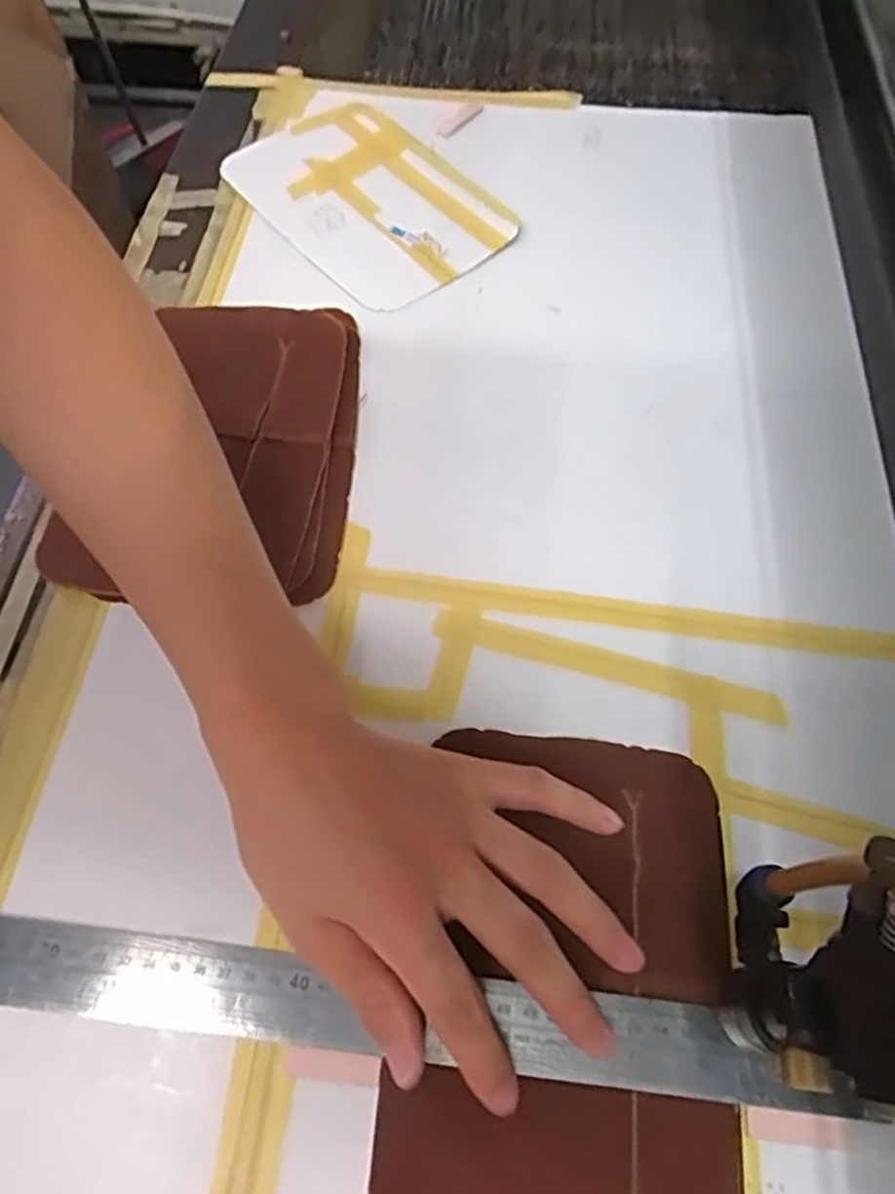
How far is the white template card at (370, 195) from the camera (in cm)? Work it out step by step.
Opposite edges: (221, 166), (519, 230)
Physical size ≈ 21.4 cm
Size in pixels = √((519 - 221)² + (230 - 166)²) = 305 px
Focal length ≈ 750 px
Depth = focal length · physical size / size in pixels = 750 · 21.4 / 305 = 52.6 cm
